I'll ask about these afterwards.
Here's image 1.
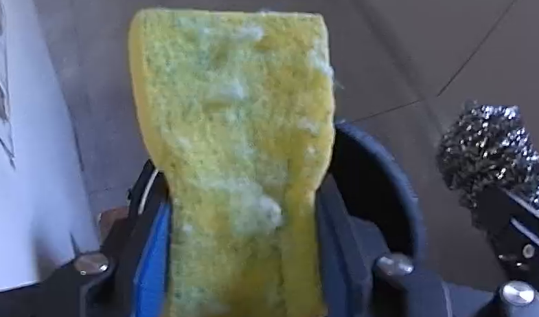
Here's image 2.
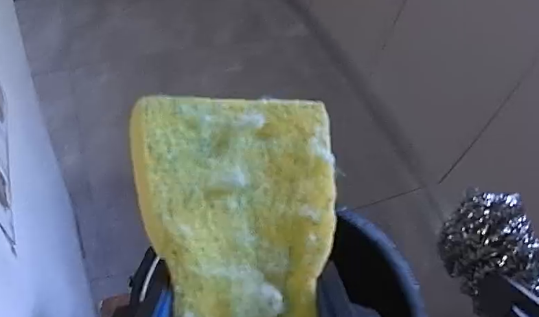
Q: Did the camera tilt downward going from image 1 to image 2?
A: No.
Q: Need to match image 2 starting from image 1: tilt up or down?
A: Up.
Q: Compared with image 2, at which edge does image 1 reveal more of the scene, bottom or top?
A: Bottom.
